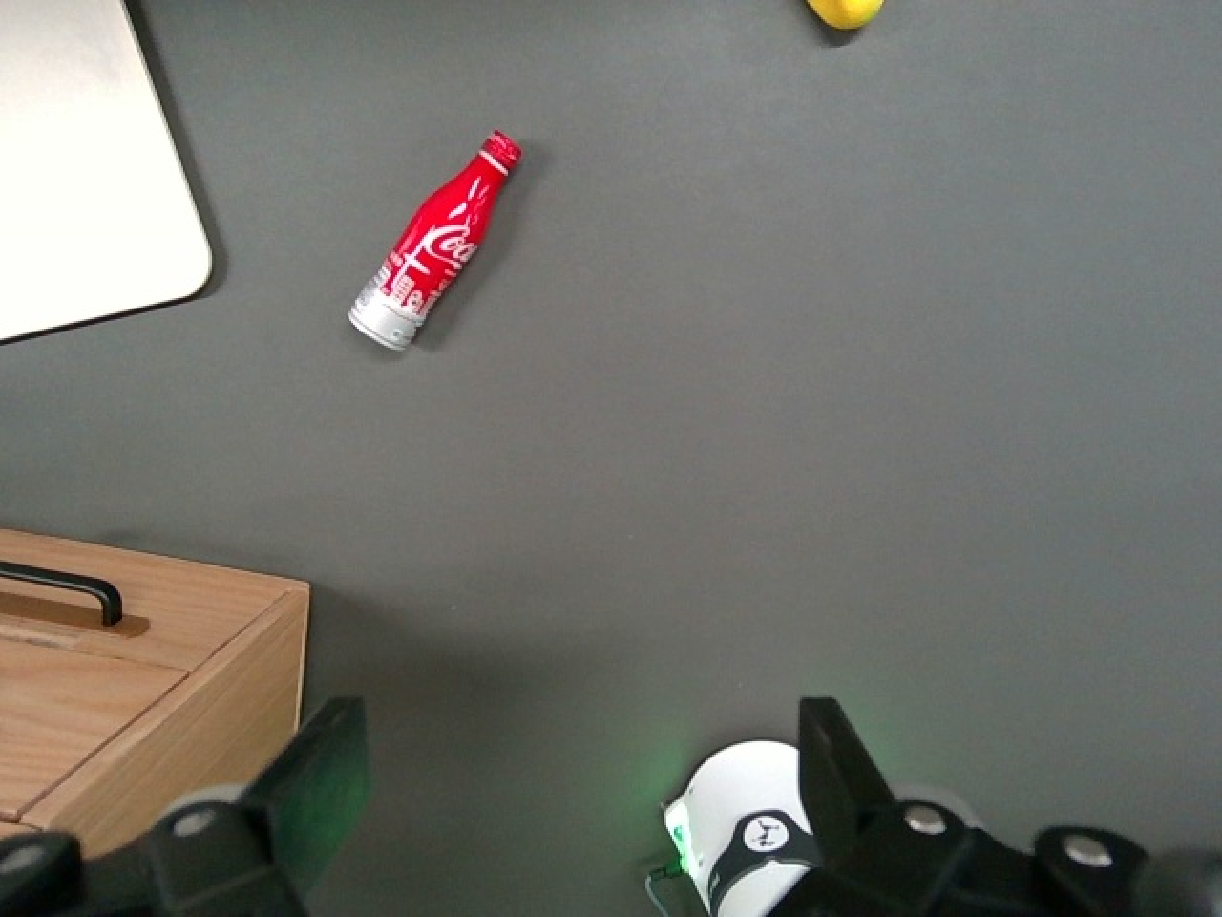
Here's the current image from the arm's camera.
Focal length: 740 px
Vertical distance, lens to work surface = 63.6 cm
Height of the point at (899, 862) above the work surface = 55.3 cm
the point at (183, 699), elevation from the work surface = 18.9 cm
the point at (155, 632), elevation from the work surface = 12.2 cm
